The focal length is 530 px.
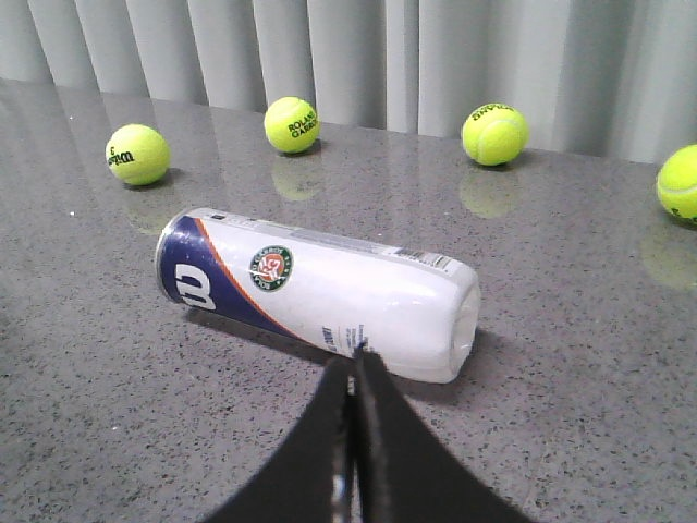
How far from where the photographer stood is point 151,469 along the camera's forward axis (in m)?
0.285

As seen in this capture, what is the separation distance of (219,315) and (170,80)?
2.239 ft

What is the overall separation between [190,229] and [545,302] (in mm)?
254

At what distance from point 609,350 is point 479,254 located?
0.438 ft

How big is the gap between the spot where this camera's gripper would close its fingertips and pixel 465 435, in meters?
0.198

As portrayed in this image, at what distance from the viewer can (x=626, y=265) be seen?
42.2cm

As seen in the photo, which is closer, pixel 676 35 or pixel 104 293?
pixel 104 293

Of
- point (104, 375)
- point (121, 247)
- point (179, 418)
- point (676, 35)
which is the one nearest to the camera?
point (179, 418)

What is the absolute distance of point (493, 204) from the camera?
20.72 inches

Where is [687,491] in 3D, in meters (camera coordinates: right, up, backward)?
(0.163, -0.115, -0.255)

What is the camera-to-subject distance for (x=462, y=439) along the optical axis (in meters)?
0.289

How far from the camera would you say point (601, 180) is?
0.558 meters

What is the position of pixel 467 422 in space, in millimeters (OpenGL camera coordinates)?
(68, -96, -299)

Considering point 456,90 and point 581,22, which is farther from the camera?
point 456,90

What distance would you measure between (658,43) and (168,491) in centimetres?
59.0

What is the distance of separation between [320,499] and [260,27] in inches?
31.35

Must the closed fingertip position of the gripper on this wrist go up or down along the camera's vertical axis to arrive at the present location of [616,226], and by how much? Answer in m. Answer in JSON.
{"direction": "up", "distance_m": 0.052}

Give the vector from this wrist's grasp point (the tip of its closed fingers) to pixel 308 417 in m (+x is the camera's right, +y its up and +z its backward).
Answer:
(-0.009, 0.005, 0.030)

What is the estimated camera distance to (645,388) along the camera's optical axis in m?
0.312

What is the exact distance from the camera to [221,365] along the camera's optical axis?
1.148 feet

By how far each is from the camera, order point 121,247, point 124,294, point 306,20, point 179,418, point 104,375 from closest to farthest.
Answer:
1. point 179,418
2. point 104,375
3. point 124,294
4. point 121,247
5. point 306,20

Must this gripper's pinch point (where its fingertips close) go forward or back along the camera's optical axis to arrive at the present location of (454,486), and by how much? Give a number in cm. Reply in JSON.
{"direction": "back", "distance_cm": 4.9}

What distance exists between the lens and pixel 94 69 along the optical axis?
1.009 metres

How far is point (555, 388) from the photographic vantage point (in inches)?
12.45

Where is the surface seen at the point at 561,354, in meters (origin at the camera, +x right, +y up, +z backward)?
(0.136, -0.067, -0.340)

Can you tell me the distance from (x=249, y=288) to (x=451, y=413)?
13.9 centimetres
